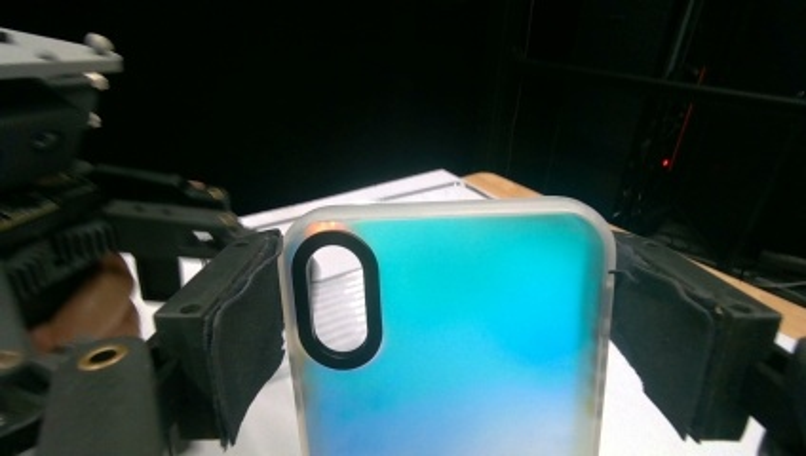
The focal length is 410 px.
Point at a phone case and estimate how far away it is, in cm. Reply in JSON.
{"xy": [468, 375], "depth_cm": 8.9}
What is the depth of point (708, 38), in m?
1.548
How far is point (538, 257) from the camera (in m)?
0.084
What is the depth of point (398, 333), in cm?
8.7
